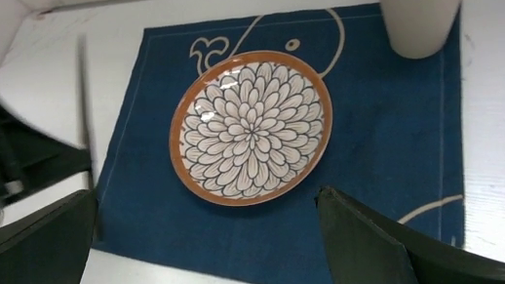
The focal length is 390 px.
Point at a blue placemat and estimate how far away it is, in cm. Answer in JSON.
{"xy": [394, 152], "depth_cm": 41.4}
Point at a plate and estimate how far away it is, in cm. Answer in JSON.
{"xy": [251, 128], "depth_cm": 48.9}
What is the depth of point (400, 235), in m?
0.093
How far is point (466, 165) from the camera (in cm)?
38.3
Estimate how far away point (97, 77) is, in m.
0.660
